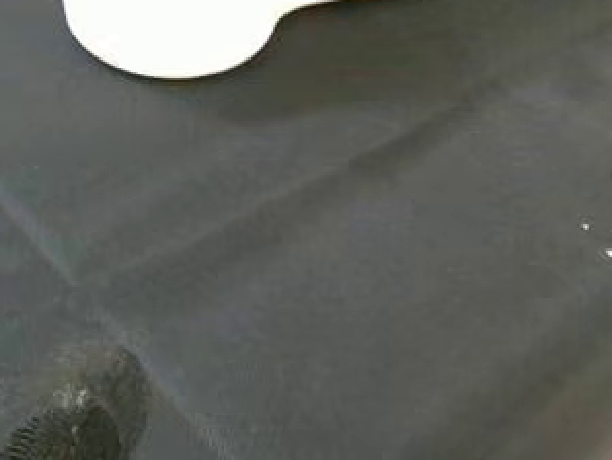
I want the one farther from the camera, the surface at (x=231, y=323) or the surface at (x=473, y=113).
the surface at (x=473, y=113)
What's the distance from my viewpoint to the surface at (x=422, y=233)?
22 cm
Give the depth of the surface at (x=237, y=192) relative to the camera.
22 cm
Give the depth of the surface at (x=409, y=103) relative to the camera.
25 cm
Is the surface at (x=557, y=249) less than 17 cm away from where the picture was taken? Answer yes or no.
no
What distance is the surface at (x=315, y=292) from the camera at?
21 cm
